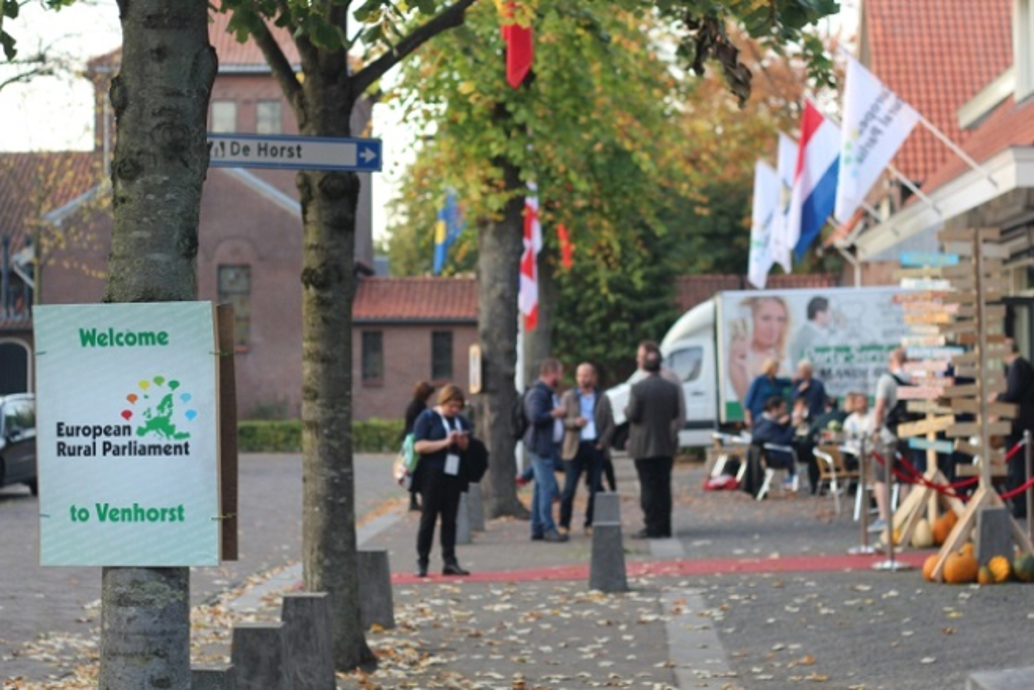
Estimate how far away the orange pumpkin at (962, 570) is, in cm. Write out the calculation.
Edges: (943, 568), (978, 568)
True size ≈ 26.1 cm
Size in the image = 978 - 943 = 35 px
Focal length ≈ 2000 px
Depth = focal length · true size / size in the image = 2000 · 26.1 / 35 = 1491.4 cm
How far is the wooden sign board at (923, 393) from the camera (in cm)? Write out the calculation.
Edges: (897, 392), (944, 392)
True size ≈ 37.2 cm
Size in the image = 944 - 897 = 47 px
Depth = focal length · true size / size in the image = 2000 · 37.2 / 47 = 1583.0 cm
